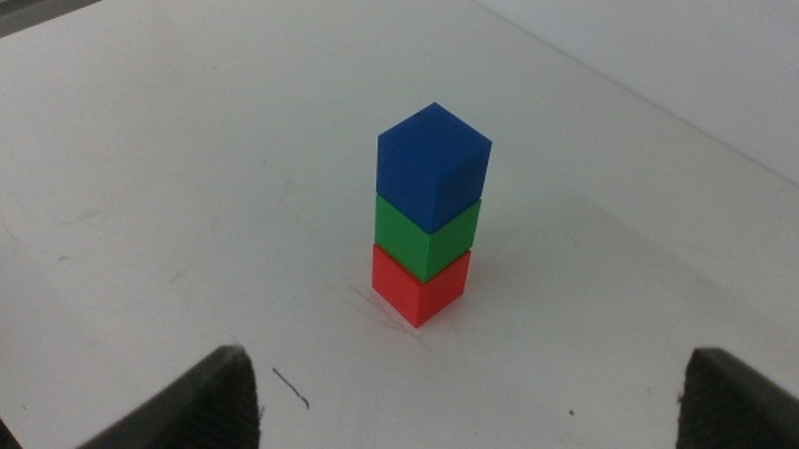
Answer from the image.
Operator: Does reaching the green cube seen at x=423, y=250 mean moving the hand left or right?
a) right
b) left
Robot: b) left
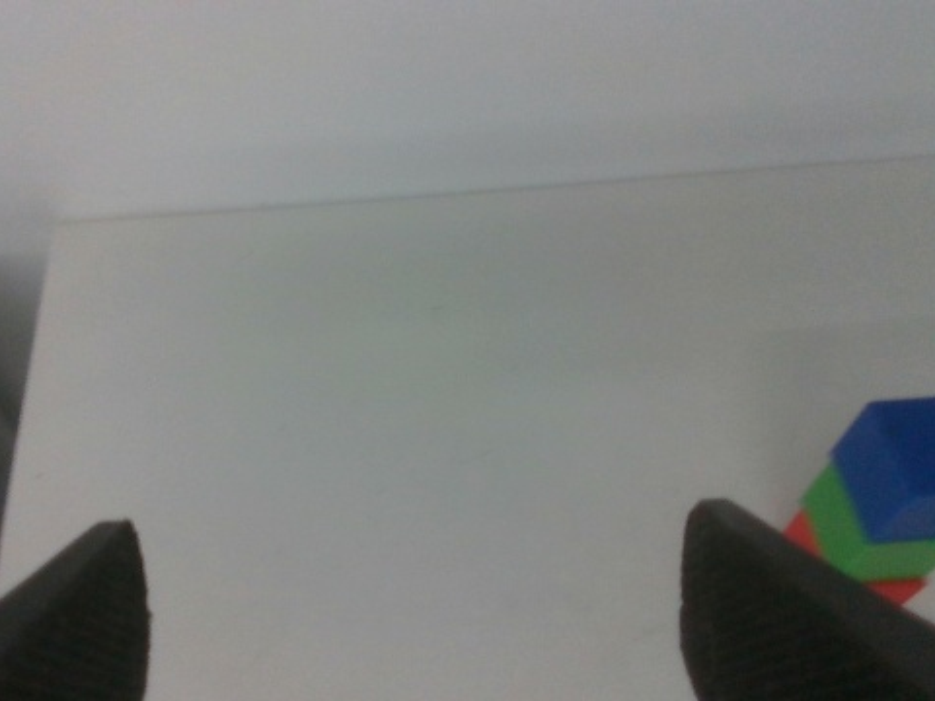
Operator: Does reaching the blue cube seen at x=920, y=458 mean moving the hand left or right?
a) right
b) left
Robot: a) right
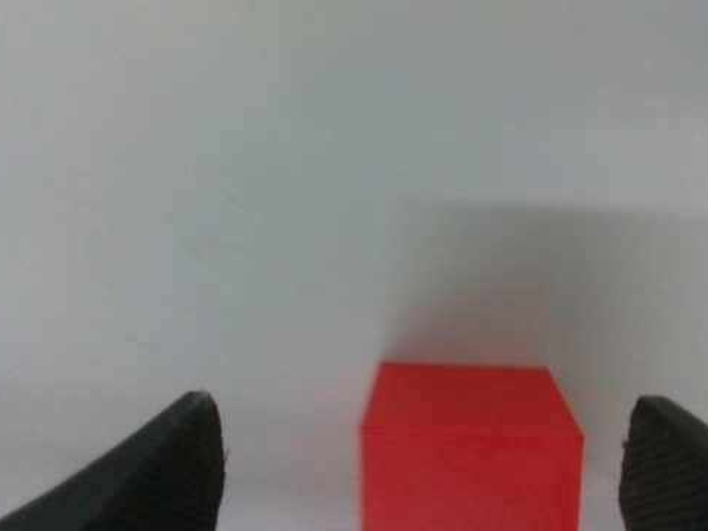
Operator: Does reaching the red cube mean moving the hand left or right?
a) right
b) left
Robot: a) right
